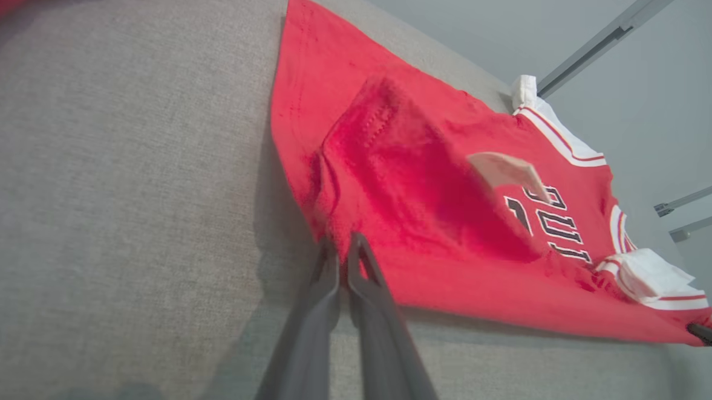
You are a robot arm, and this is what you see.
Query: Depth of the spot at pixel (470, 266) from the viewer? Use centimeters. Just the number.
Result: 18.4
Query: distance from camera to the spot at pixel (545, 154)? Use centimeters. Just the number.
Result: 31.5
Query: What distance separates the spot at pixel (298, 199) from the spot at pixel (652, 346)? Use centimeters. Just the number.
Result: 39.6
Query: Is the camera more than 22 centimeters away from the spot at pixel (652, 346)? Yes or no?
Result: Yes
